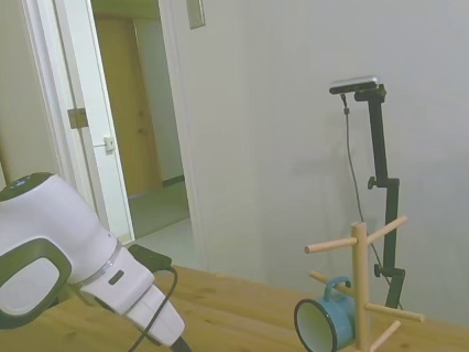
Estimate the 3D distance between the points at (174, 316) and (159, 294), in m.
0.037
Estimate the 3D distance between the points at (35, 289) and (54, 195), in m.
0.106
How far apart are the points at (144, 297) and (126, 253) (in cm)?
6.6
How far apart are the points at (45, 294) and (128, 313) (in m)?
0.100
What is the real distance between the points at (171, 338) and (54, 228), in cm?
19.8
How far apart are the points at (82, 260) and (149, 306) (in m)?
0.098
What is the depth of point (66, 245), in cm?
50.7
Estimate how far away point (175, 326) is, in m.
0.552
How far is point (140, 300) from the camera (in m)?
0.534
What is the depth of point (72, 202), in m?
0.509
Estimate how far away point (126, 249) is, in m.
0.570
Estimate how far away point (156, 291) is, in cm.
54.0
